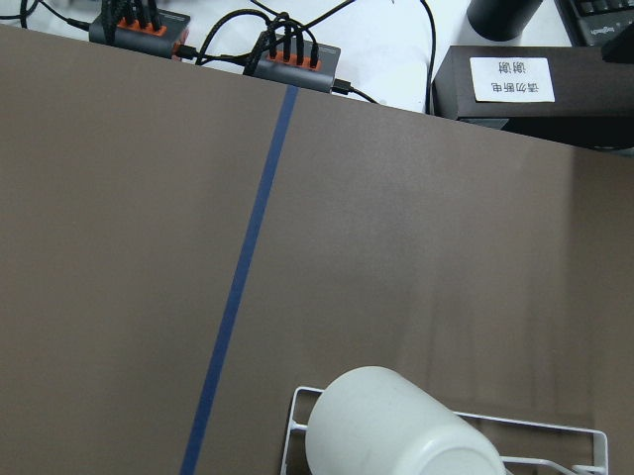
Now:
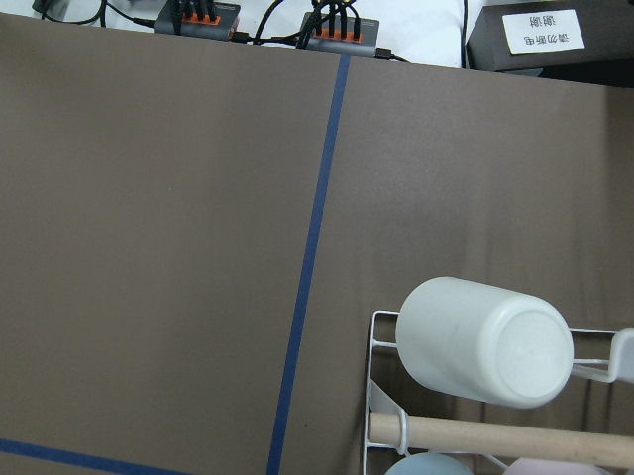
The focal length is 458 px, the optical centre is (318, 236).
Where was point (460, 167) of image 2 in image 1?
[409, 224]
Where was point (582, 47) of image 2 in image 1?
[552, 99]
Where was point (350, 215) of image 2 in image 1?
[281, 269]
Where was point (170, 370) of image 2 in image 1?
[49, 442]
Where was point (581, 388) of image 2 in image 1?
out of view
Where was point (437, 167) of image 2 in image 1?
[384, 222]
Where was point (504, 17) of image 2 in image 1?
[472, 59]
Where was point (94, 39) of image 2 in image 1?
[9, 42]
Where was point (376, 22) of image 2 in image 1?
[337, 49]
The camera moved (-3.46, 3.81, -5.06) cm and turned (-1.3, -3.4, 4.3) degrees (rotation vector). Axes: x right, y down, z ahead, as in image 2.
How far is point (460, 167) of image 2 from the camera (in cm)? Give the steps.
Match in image 1: (409, 224)
Lens distortion: small
Corrected for the turn = (409, 224) rotated by (1.3, 3.4, -4.3) degrees = (436, 205)
Parallax in y = 205 - 167 = 38 px
Pixels from centre = 205 - 236 = -31 px
Depth = (focal length * move down - pixels from centre * move ahead) / parallax = (458 * 3.81 - (-31) * (-5.06)) / 38 = (1744.98 - 156.86) / 38 = 1588.12 / 38 = 41.8 cm
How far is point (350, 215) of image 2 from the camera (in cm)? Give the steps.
Match in image 1: (281, 269)
Lens distortion: small
Corrected for the turn = (281, 269) rotated by (1.3, 3.4, -4.3) degrees = (310, 260)
Parallax in y = 260 - 215 = 45 px
Pixels from centre = 260 - 236 = 24 px
Depth = (focal length * move down - pixels from centre * move ahead) / parallax = (458 * 3.81 - 24 * (-5.06)) / 45 = (1744.98 - (-121.44)) / 45 = 1866.42 / 45 = 41.5 cm
